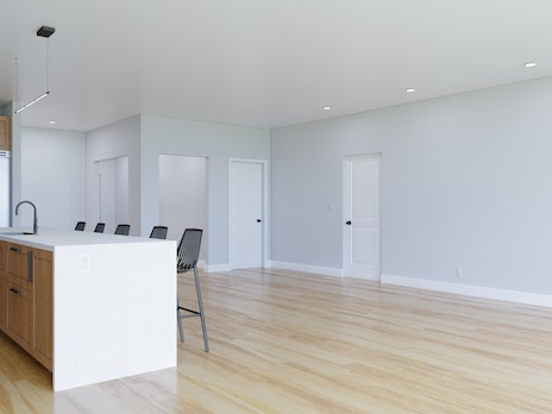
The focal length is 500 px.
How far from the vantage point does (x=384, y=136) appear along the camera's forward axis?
296 inches

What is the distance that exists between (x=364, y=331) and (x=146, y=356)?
2093 mm

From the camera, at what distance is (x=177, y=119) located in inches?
322

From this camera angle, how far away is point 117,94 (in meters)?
6.46

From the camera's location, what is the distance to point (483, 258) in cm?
639

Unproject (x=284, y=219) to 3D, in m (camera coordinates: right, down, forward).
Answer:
(0.15, 0.23, 9.13)

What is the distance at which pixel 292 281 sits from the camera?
7.61 metres

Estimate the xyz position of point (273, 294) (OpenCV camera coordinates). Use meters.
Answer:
(-0.04, 1.12, 6.43)

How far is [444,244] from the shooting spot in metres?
6.78

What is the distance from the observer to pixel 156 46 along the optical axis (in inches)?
180

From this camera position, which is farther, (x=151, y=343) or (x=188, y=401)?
(x=151, y=343)

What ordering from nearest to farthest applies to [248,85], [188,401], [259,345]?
[188,401], [259,345], [248,85]

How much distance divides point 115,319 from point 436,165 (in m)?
5.06

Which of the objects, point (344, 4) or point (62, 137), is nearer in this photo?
point (344, 4)

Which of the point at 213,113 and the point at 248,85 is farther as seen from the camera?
the point at 213,113

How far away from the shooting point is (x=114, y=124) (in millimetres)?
8641

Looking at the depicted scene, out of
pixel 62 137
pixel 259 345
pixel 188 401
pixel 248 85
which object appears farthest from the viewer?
pixel 62 137

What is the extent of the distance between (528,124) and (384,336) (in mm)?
3267

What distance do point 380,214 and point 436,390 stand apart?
472 cm

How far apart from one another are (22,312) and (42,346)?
48cm

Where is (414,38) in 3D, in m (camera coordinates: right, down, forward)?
(1.20, -1.46, 4.46)

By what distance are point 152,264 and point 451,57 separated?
3.59 metres

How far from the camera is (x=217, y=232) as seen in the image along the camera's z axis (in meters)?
8.68
